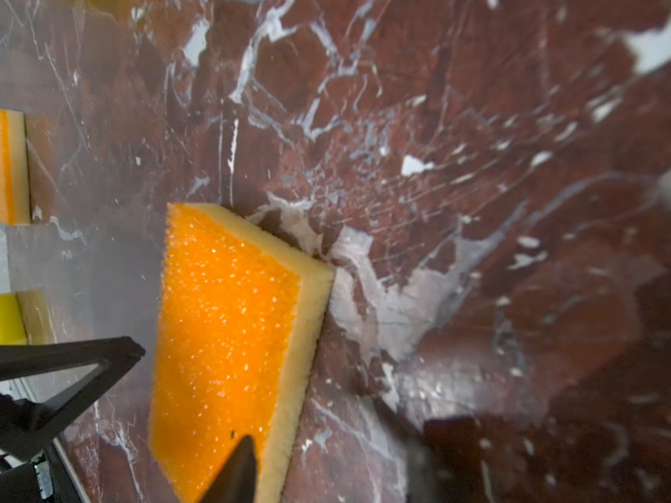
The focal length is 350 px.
distance from camera to the spot at pixel (430, 89) (centimeters)? Reply in plain English. -> The spot at pixel (430, 89) has a depth from the camera of 8.7cm.
The spot at pixel (362, 492) is less than 20cm from camera, true? -> yes
does the spot at pixel (574, 465) sit further than 4cm away from the lens -> yes
Between the spot at pixel (362, 492) and the spot at pixel (430, 89), what's the distance (centimeters)? Reply in plain English. -> As the crow flies, the spot at pixel (362, 492) to the spot at pixel (430, 89) is 11.1cm.
Find the depth of the spot at pixel (523, 485). Report lengths in centimeters. Reply in plain English. -> The spot at pixel (523, 485) sits 8.0cm from the camera.
Is the spot at pixel (123, 173) or is the spot at pixel (523, 485) the farther one from the camera? Reply in plain English. -> Comparing the spot at pixel (123, 173) with the spot at pixel (523, 485), the object at greater depth is the spot at pixel (123, 173).
Straight-line distance, the spot at pixel (123, 173) to the spot at pixel (523, 485) (centimeters)? Reply in plain English. -> The 3D distance between the spot at pixel (123, 173) and the spot at pixel (523, 485) comes to 23.6cm.
